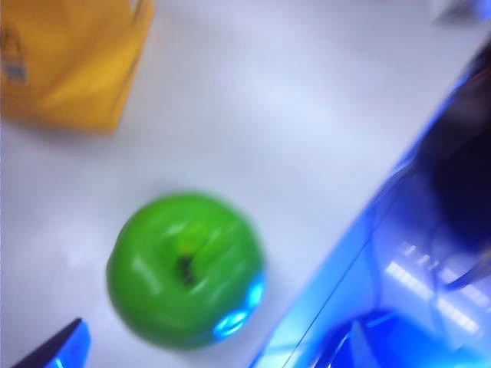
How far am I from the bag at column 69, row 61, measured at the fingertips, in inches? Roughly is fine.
7
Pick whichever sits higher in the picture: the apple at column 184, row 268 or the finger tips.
the apple at column 184, row 268
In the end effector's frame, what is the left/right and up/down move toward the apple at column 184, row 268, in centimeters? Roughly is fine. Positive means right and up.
(-2, -3)
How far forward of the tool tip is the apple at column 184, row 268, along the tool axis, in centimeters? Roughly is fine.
5
